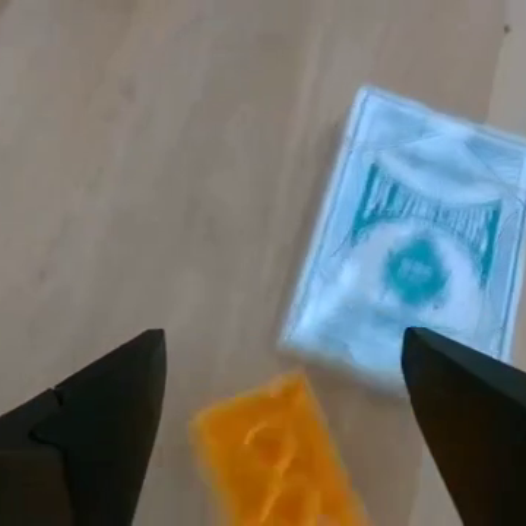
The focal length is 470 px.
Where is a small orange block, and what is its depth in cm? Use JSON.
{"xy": [282, 453], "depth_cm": 12.0}
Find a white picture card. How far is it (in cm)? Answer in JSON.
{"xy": [420, 263], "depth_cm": 14.0}
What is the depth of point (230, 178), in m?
0.16
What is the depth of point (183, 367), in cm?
14.6
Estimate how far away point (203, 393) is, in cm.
14.4
